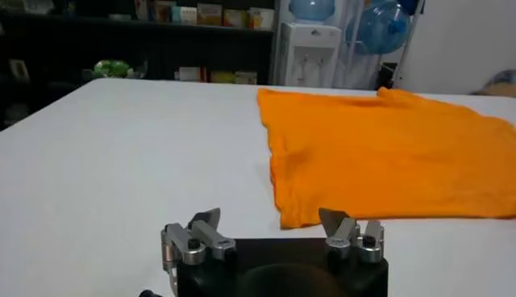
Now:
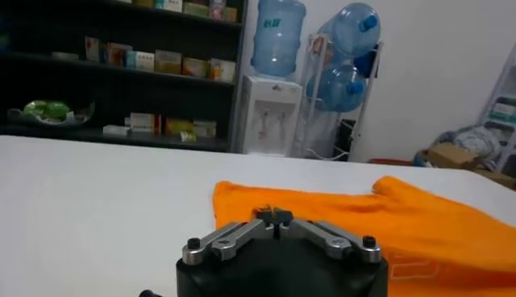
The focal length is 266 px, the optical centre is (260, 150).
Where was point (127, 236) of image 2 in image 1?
[214, 133]
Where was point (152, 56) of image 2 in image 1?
[195, 10]
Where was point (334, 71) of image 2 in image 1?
[376, 10]
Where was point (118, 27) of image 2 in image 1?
out of view
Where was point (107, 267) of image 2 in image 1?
[207, 147]
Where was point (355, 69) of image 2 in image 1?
[398, 5]
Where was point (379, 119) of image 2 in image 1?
[424, 61]
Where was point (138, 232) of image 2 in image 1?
[220, 131]
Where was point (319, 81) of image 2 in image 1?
[359, 22]
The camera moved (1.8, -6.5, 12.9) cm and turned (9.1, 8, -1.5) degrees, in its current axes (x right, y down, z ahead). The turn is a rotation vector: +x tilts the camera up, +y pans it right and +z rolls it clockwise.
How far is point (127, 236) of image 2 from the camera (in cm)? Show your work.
Match in image 1: (214, 133)
Lens distortion: small
With the camera's turn undone = (214, 133) rotated by (-9.1, -8, 1.5) degrees = (174, 174)
Shift in y = 174 - 236 = -62 px
Pixels from centre = 174 - 150 = 24 px
Depth = (focal length * move down - pixels from centre * move ahead) / shift = (266 * (-6.5) - 24 * 12.9) / (-62) = (-1729 - 309.6) / (-62) = -2038.6 / (-62) = 32.9 cm
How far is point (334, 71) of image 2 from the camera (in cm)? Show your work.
Match in image 1: (376, 10)
Lens distortion: small
With the camera's turn undone = (376, 10) rotated by (-9.1, -8, 1.5) degrees = (331, 68)
Shift in x = 331 - 334 = -3 px, too small to triangulate
Depth ~ 156.8 cm
